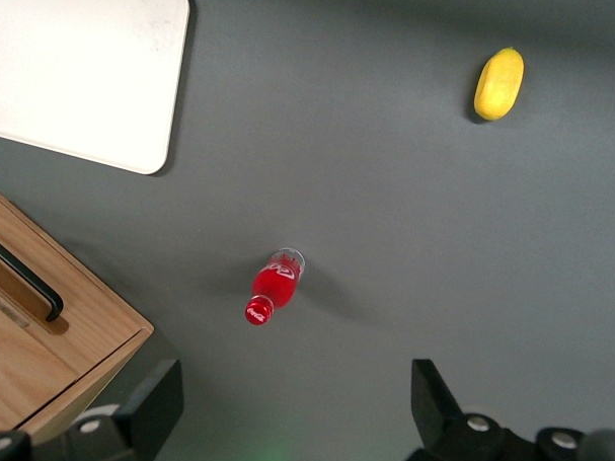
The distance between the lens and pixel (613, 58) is 49.7 cm.
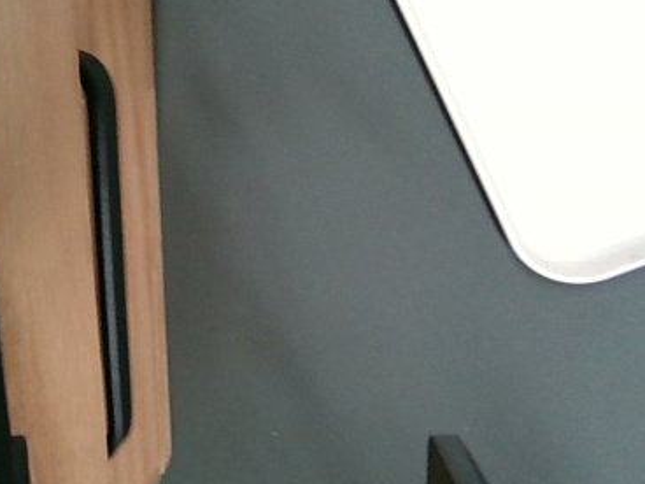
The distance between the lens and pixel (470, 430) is 39.8 cm.
